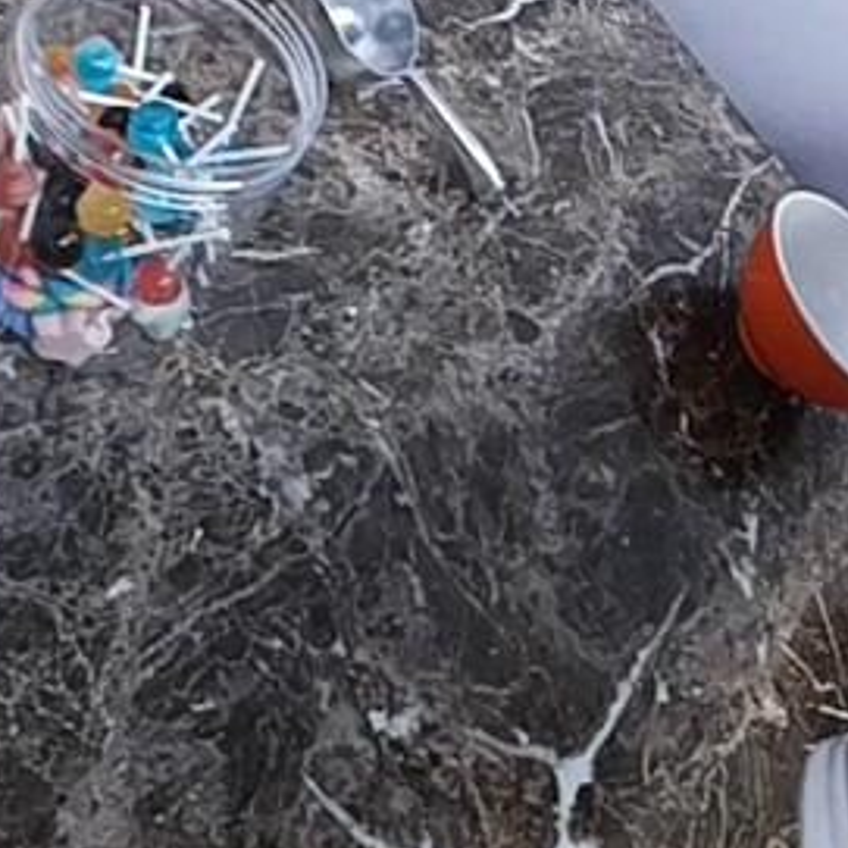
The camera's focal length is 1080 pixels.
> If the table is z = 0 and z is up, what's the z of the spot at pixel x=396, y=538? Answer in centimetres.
Approx. 0.0 cm
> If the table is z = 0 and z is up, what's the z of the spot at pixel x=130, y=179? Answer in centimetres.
Approx. 6.9 cm
